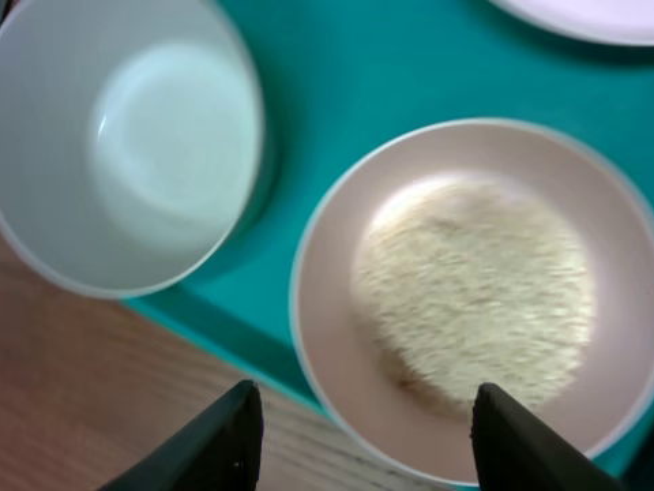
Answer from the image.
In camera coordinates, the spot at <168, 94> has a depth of 0.208 meters.
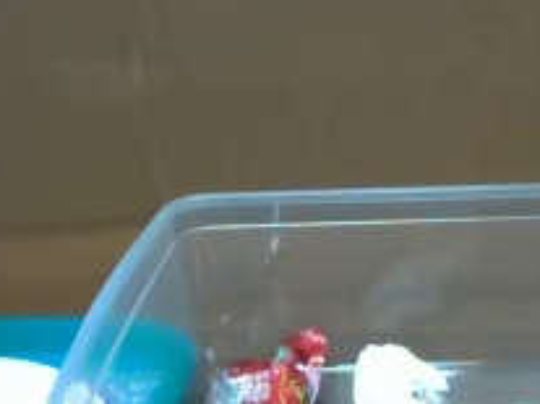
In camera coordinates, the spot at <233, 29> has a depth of 0.587 meters.
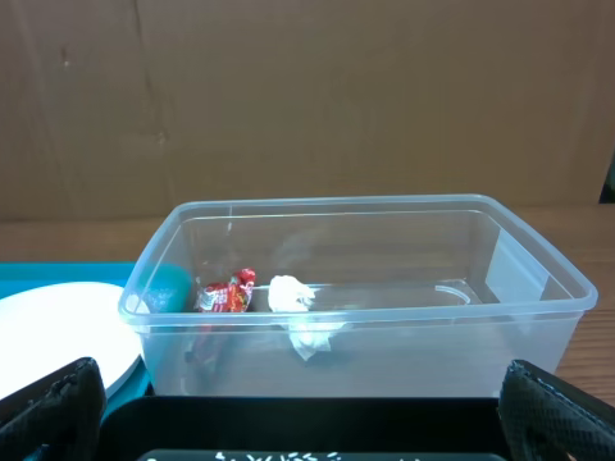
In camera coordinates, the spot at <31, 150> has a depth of 0.570 meters.
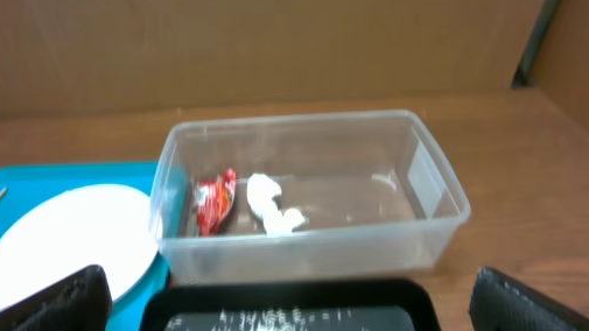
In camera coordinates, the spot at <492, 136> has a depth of 0.606 meters.
